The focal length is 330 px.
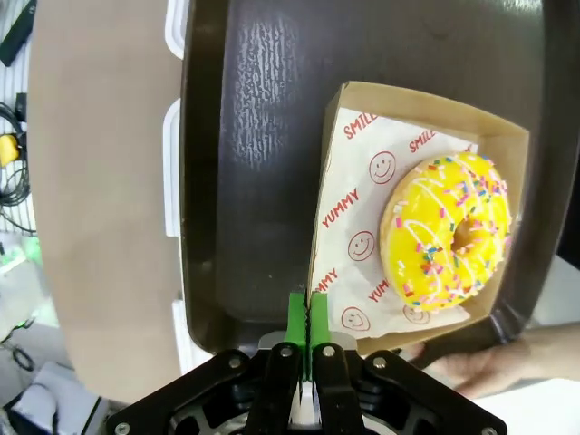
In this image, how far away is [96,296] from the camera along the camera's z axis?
456 millimetres

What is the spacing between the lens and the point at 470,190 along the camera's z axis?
146 mm

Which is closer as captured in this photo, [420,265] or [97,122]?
[420,265]

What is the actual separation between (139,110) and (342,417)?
0.413m

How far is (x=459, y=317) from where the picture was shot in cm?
19.0

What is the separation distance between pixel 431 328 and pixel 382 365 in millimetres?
106

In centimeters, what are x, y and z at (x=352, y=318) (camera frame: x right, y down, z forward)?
(3.4, 5.1, 17.3)

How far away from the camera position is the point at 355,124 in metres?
0.152

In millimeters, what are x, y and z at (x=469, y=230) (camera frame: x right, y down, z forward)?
(97, 3, 160)

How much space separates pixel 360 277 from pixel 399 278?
22 millimetres

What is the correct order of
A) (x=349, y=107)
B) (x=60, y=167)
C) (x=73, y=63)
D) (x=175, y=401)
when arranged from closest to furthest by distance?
(x=175, y=401), (x=349, y=107), (x=73, y=63), (x=60, y=167)

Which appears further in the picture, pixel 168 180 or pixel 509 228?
pixel 168 180

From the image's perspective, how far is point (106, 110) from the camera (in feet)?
1.211

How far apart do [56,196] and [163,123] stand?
20.8 cm

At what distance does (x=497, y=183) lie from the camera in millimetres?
154

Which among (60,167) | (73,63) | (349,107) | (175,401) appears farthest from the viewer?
(60,167)

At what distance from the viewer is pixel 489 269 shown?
0.165m

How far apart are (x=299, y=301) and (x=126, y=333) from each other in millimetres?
462

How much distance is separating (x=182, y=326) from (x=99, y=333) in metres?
0.180

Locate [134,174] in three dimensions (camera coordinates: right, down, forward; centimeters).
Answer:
(-20.6, -6.6, 39.9)

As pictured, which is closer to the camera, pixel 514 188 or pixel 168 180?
pixel 514 188

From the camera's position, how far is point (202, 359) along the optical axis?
0.475 metres

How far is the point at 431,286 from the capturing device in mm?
153
